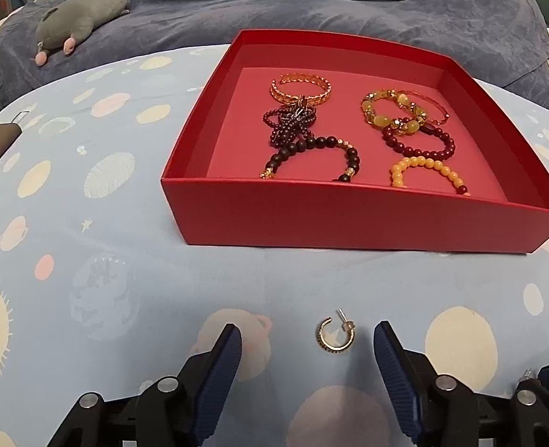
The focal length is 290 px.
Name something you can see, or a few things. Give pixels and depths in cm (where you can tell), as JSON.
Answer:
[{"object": "hoop earring", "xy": [336, 334]}, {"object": "open red cardboard box", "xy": [353, 219], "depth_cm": 13.2}, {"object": "planet-print blue cloth", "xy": [118, 228], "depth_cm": 16.6}]

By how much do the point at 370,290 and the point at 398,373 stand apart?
0.065 m

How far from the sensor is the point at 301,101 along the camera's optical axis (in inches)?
8.72

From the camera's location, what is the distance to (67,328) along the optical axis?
12.8 cm

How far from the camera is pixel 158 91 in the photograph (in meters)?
0.272

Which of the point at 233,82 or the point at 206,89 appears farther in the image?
the point at 233,82

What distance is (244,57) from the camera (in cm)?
28.3

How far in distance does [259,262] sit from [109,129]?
0.208 metres

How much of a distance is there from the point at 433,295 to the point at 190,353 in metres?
0.131

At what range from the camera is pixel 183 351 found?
0.123 m

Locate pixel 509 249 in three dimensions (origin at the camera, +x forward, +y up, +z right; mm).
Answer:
(146, -13, 157)

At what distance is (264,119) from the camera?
0.736 ft

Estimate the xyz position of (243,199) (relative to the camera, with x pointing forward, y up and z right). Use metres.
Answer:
(0.123, 0.010, -0.014)

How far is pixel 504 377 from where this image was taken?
107 mm

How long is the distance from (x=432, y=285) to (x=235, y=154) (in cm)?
15.4

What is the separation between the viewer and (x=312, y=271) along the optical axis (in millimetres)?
147

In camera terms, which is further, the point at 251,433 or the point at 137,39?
the point at 137,39

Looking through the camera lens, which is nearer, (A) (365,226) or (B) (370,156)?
(A) (365,226)
